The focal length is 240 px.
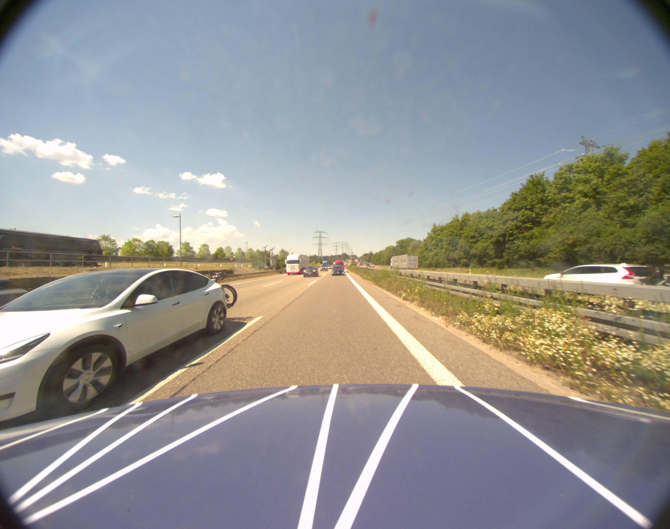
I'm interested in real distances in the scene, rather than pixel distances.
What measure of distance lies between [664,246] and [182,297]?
33.1 m

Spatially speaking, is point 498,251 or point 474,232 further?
point 474,232

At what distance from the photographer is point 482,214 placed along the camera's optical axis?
4903 cm

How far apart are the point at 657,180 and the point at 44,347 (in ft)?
131

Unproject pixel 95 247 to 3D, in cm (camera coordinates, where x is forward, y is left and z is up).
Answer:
(2385, 2444, 204)

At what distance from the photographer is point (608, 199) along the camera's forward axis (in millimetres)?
26813

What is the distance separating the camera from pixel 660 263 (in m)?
19.6

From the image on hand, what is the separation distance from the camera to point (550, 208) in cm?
3718

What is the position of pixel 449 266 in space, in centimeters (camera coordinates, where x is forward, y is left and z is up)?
(5819, -2801, 7)

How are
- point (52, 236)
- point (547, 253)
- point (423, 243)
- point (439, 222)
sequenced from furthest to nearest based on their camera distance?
point (423, 243) → point (439, 222) → point (547, 253) → point (52, 236)

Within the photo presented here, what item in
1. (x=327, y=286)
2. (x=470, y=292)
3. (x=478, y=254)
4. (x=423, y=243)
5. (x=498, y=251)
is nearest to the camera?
(x=470, y=292)

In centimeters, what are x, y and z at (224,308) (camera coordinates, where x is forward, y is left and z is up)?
(593, 282, -104)

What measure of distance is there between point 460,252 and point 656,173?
28.8 meters

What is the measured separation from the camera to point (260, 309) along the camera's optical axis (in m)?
9.51

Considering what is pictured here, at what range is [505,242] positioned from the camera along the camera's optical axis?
37072 mm

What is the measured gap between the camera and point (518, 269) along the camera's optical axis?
35.2 meters

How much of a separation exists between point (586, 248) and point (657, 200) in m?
6.29

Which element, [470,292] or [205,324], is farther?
[470,292]

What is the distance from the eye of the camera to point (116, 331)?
314cm

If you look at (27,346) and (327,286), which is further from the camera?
(327,286)

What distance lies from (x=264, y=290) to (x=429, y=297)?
1187cm

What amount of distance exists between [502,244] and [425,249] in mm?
36092

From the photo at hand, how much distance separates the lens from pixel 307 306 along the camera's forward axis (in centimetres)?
976
